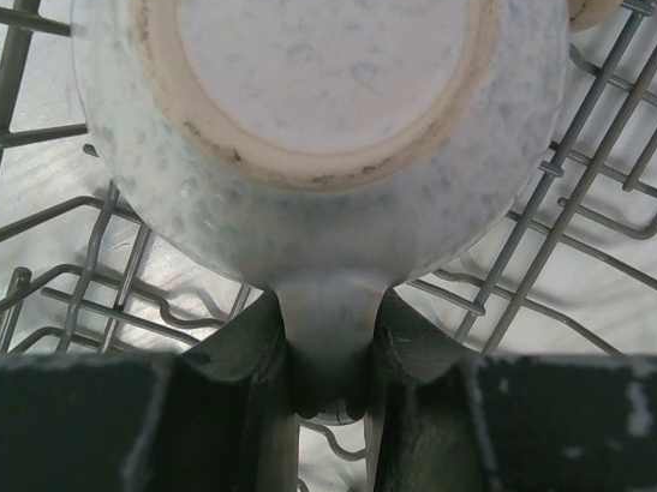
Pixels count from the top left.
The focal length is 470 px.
In terms of horizontal position, is the dish rack @ (501, 288) to the right of the gripper? True or false?
Answer:
True.
If the robot picked up the white speckled mug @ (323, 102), would it need to carry it left or right to reach the dish rack @ (501, 288)?
Answer:
Right.
To get to the white speckled mug, does the dish rack @ (501, 288) need to travel up or down in the frame?
Answer:
Up.
Tell me: is the white speckled mug closer to or farther from the camera than the dish rack @ (501, 288)?
Answer:
Closer.
